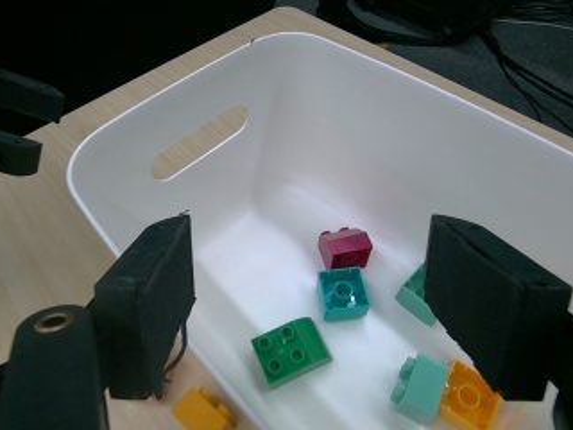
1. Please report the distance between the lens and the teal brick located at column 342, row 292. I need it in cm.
About 28.9 centimetres.
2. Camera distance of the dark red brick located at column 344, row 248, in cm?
About 28.8 centimetres.
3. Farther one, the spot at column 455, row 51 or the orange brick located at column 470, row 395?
The spot at column 455, row 51.
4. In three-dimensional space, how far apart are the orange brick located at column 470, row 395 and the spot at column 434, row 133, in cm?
About 16.0 centimetres.
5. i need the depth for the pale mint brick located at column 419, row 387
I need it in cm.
About 23.0 centimetres.
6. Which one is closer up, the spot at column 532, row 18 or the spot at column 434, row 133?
The spot at column 434, row 133.
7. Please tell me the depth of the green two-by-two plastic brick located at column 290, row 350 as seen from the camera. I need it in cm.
About 25.8 centimetres.
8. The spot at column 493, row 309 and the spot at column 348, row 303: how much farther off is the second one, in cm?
About 20.6 centimetres.
